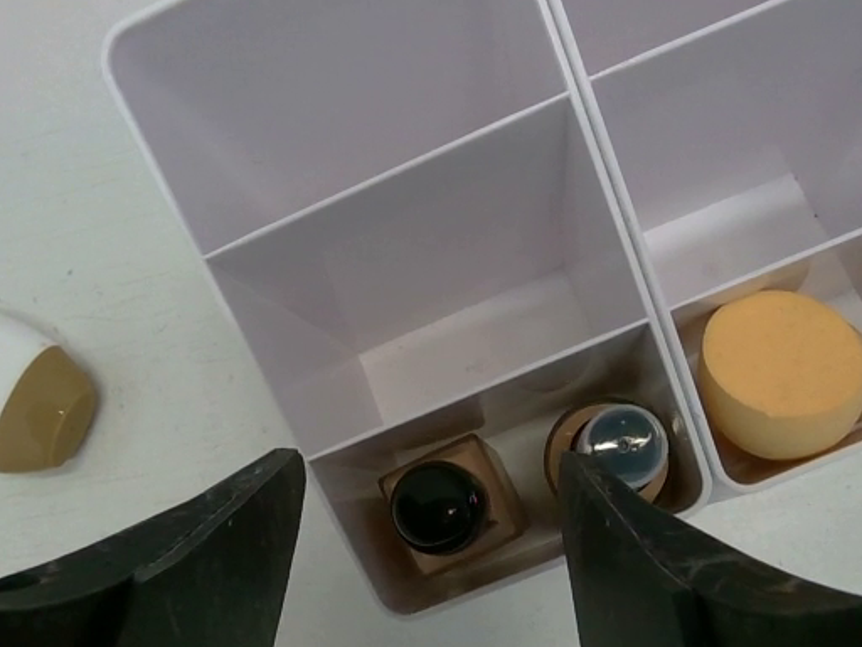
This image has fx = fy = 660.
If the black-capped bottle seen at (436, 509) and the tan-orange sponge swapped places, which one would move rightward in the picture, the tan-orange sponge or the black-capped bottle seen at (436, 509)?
The black-capped bottle
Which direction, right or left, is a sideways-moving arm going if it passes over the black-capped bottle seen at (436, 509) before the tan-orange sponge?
Right
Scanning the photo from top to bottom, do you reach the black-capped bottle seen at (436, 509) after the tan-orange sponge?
Yes
